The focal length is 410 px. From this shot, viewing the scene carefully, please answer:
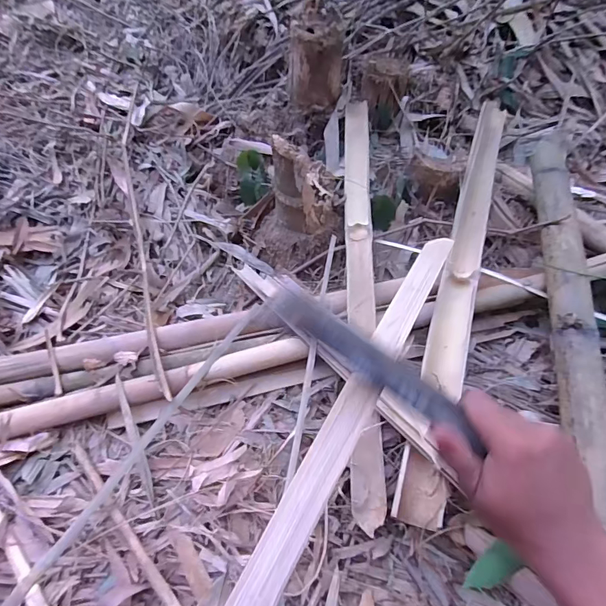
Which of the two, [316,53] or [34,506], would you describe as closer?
[34,506]

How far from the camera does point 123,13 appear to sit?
1.807m

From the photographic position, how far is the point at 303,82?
0.924m

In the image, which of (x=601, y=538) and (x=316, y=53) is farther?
(x=316, y=53)

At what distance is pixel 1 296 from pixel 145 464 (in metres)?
0.503

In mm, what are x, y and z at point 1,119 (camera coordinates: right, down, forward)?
(-867, -528, 1190)

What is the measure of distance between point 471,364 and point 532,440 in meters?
0.502

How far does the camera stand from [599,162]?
3.094 feet

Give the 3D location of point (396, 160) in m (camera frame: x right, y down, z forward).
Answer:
(0.218, -0.333, 0.949)

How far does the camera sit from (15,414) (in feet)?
2.144

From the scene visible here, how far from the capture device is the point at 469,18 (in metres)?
1.122

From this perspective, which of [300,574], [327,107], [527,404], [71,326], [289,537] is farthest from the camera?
[327,107]

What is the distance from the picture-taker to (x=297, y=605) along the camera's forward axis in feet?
1.714

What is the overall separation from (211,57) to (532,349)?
127.6 centimetres

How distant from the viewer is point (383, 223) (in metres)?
0.870

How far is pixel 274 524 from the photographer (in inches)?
8.66

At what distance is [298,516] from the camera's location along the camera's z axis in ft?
0.715

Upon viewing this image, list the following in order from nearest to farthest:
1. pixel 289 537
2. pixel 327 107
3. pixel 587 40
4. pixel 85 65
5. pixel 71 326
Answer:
1. pixel 289 537
2. pixel 71 326
3. pixel 327 107
4. pixel 587 40
5. pixel 85 65

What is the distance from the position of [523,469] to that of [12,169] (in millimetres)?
1268

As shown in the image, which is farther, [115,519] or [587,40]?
[587,40]

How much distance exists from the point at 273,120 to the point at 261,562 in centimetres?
100.5

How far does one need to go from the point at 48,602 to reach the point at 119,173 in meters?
0.933

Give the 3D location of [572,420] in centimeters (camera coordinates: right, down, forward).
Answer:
(40.2, 17.5, 60.1)
